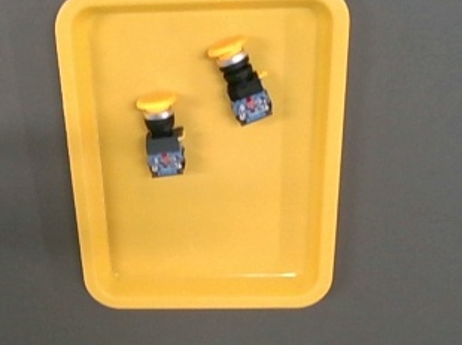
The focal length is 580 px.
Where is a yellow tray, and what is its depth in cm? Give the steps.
Pixel: (234, 232)
Opposite edges: (69, 144), (340, 144)
Span in the image = 340 - 69 = 271 px
Real span ≈ 26.4 cm
Distance from the camera = focal length · real span / span in the image = 580 · 26.4 / 271 = 56.5 cm
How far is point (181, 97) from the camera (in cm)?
57.2
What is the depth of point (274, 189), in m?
0.603
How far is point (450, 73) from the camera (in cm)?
55.0
